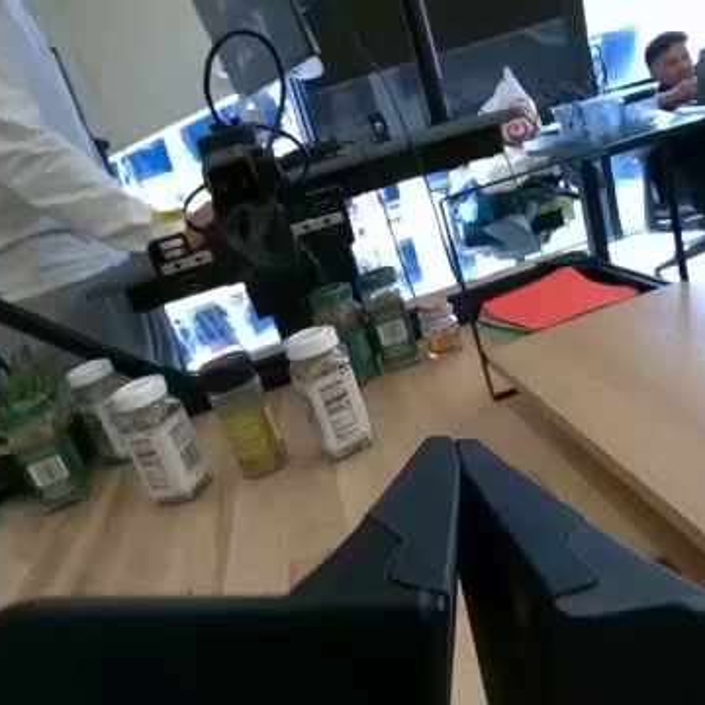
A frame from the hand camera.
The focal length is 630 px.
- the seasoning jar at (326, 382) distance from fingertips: 414 mm
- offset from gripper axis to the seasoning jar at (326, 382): left: 68 mm; down: 148 mm
